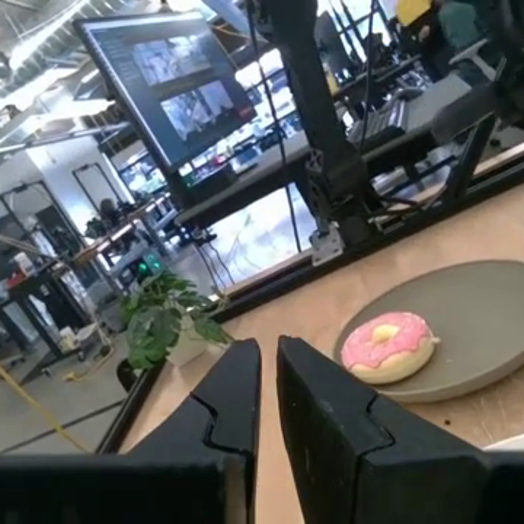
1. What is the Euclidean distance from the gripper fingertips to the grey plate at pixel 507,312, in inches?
Measured from the fingertips, the grey plate at pixel 507,312 is 14.9 inches away.
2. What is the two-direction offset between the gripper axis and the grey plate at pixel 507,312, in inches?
To center the grey plate at pixel 507,312 on the tool axis, the gripper moves 9.3 inches to the right and 4.7 inches down.
